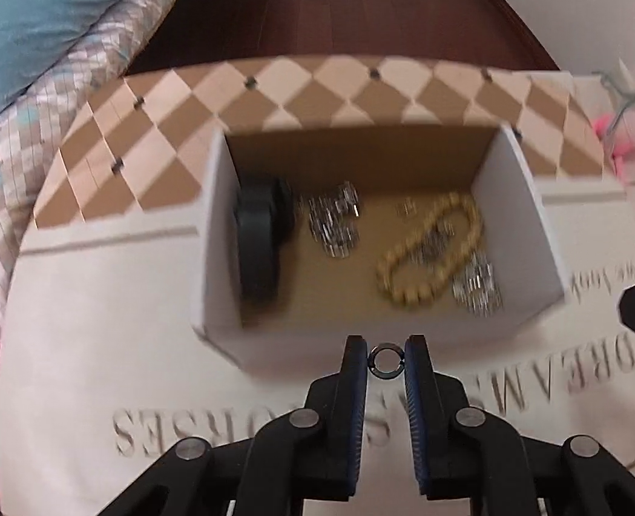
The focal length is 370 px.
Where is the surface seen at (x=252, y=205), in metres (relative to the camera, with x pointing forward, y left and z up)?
(0.208, 0.038, 0.030)

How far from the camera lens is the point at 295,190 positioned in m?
0.258

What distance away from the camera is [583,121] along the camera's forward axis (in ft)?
1.017

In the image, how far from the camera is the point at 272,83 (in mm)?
334

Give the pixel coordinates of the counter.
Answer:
[89, 334]

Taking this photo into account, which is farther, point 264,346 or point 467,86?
point 467,86

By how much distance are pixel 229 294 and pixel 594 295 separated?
26.1 cm

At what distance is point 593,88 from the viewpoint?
0.664 meters

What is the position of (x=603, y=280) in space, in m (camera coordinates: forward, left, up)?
(0.231, -0.224, -0.019)

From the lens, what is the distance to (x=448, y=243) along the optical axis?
248mm

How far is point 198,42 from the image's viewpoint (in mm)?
1152

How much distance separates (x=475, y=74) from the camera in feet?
1.107

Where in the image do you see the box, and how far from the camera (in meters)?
[529,200], 0.185 meters

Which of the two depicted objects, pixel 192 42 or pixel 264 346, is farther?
pixel 192 42

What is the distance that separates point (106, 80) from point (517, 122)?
528 mm

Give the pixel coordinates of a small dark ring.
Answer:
(385, 361)

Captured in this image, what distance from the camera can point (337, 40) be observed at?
1.119 metres

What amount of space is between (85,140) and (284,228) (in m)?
0.254

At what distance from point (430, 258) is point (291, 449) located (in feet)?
0.649
